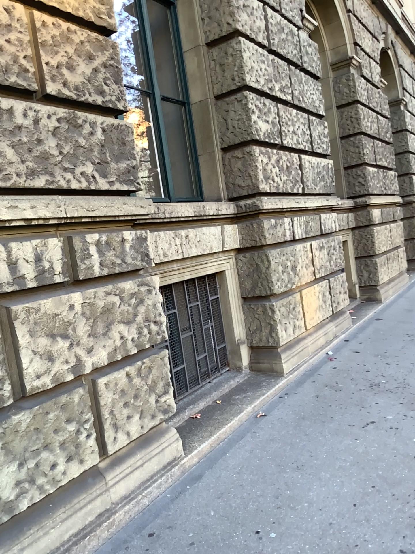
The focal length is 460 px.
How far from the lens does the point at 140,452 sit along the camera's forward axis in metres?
2.84

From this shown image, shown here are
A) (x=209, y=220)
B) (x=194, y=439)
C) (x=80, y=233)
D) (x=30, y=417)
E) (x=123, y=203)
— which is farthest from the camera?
(x=209, y=220)

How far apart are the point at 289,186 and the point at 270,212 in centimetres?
46

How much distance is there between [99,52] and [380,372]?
3619mm

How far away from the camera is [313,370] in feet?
15.5

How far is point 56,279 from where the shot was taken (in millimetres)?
2408

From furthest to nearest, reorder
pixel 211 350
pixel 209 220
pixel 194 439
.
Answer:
pixel 211 350, pixel 209 220, pixel 194 439

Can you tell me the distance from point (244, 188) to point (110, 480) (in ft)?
9.46

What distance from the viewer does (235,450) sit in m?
3.27

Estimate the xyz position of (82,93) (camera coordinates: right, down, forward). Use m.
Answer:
(-0.73, -1.04, 2.69)

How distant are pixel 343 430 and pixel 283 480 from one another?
77 centimetres

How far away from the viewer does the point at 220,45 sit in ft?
14.7

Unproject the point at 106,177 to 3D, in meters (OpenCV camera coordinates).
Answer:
(-0.61, -0.57, 2.78)

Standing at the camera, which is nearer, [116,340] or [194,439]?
[116,340]

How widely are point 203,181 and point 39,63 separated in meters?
2.31

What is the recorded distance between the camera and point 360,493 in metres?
2.60

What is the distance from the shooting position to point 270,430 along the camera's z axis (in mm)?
3510

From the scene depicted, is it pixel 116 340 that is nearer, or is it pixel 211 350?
pixel 116 340

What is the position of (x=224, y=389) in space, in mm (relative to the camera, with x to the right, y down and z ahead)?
(167, 1081, 4176)

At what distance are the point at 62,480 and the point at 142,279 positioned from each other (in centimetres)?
123

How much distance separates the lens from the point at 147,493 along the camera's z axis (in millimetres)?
2766

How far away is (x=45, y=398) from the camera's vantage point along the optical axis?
2293 mm
